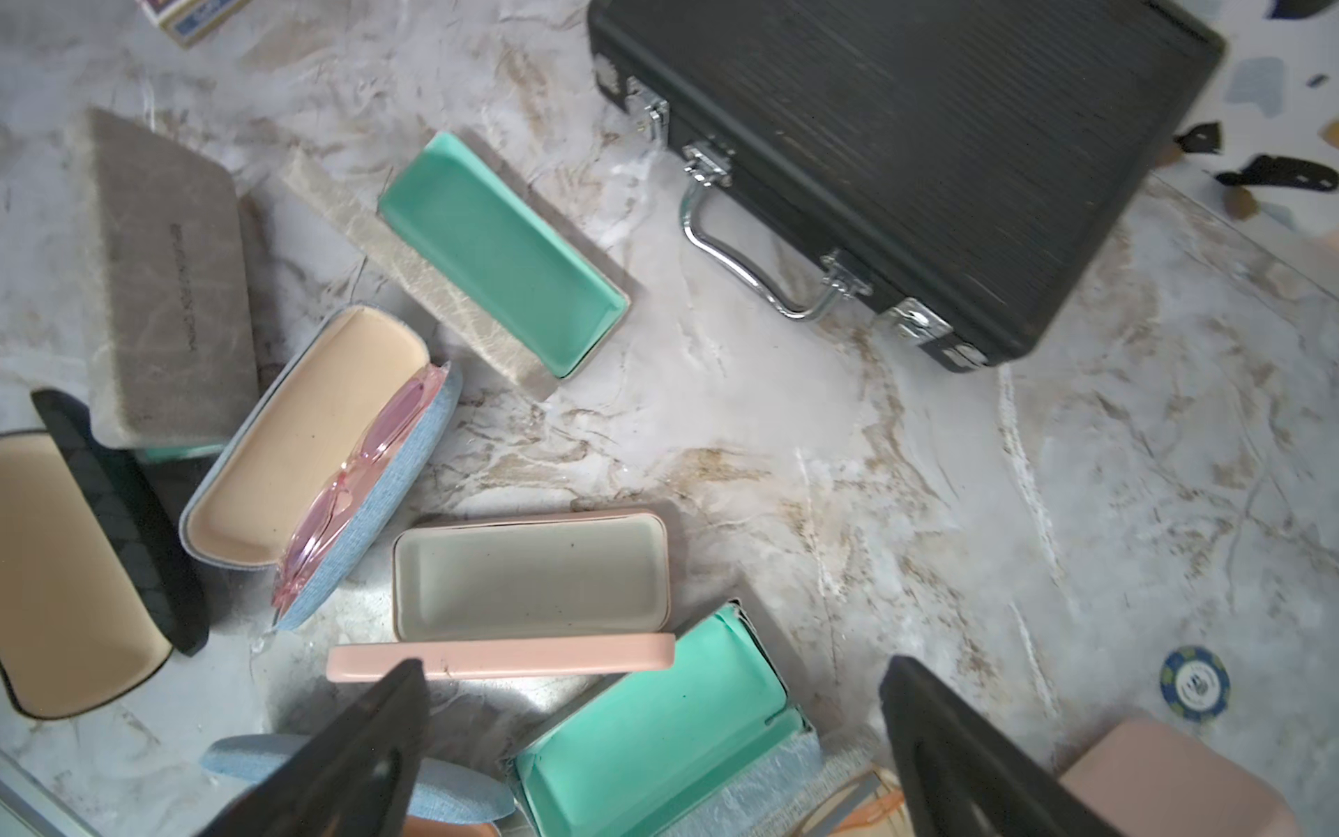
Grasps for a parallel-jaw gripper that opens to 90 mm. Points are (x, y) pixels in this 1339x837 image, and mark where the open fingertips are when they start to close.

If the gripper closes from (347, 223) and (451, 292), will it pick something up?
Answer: No

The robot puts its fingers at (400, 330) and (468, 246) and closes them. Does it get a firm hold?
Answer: Yes

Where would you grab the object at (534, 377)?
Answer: [[414, 321], [462, 262]]

